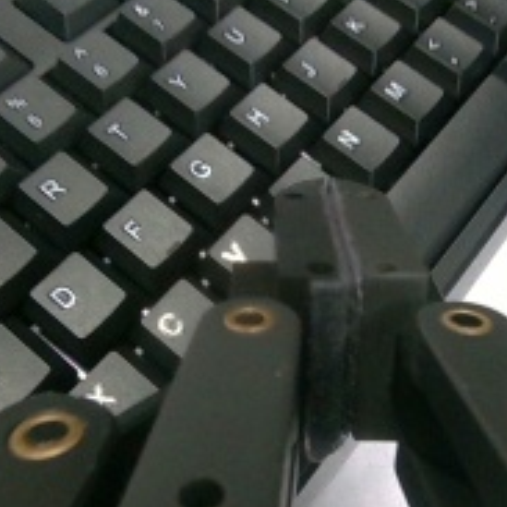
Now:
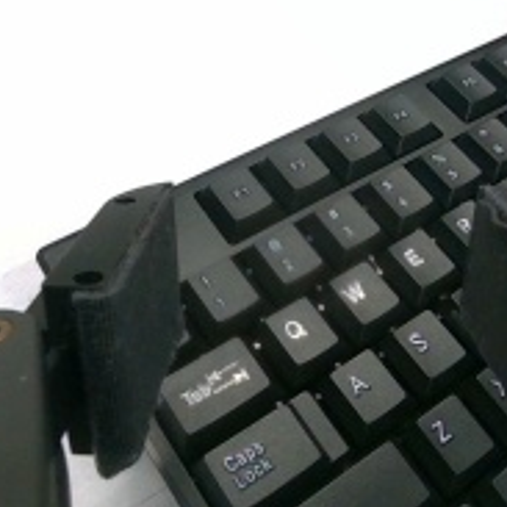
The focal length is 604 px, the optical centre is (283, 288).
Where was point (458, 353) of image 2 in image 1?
[42, 369]
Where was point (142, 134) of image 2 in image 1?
out of view
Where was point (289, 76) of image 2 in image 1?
out of view
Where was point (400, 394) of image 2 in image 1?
out of view
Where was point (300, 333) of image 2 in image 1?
out of view
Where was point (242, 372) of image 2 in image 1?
out of view
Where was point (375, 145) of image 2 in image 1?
out of view
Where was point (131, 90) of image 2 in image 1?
out of view
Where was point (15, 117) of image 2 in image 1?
out of view
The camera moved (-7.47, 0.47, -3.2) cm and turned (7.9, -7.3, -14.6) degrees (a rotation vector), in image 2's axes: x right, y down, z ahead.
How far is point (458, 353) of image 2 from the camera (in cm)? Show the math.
Match in image 1: (42, 369)
Lens distortion: small
Without the rotation = (42, 369) rotated by (-7.9, 7.3, 14.6) degrees = (100, 396)
Shift in x = 100 − 458 = -358 px
Pixels from centre = 100 − 283 = -183 px
Depth = (focal length × move right − pixels from centre × move ahead) / shift = (604 × (-7.47) − (-183) × (-3.2)) / (-358) = (-4511.88 − 585.6) / (-358) = -5097.48 / (-358) = 14.2 cm
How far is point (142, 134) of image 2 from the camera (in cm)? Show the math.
Match in image 1: out of view, so can't triangulate
Depth by eye ≈ 19.2 cm
